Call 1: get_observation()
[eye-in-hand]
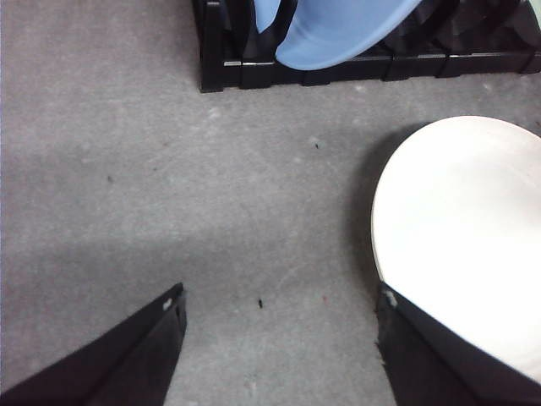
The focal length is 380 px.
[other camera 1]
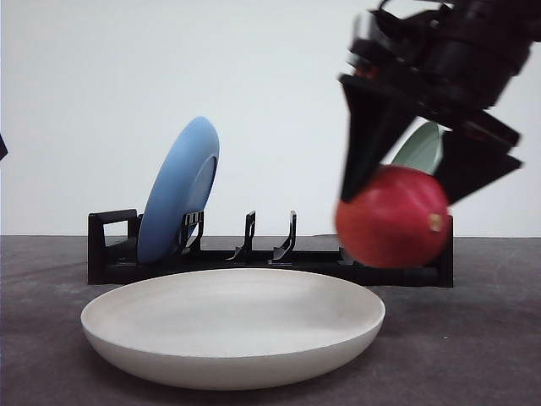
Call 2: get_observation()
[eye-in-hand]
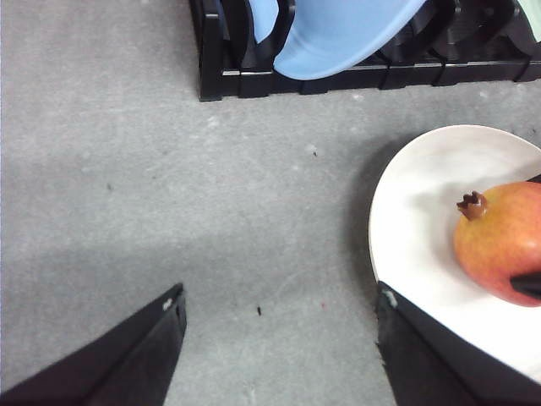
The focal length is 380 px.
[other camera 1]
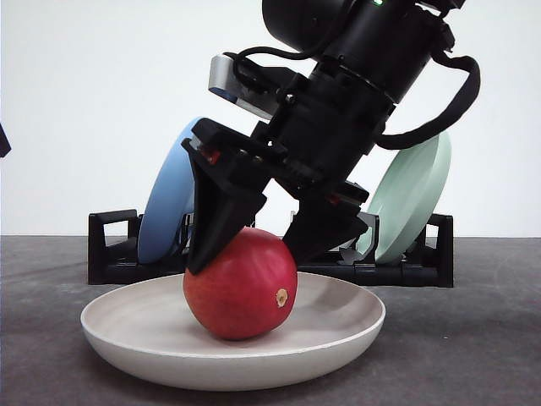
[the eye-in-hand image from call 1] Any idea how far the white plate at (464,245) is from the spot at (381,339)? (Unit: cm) 20.3 centimeters.
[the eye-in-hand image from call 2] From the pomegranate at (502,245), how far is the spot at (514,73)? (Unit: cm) 22.5 centimeters.
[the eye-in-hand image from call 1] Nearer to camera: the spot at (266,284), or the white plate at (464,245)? The spot at (266,284).
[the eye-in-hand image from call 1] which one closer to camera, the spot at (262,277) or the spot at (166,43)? The spot at (262,277).
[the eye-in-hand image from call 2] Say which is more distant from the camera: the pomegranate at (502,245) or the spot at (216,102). The spot at (216,102).
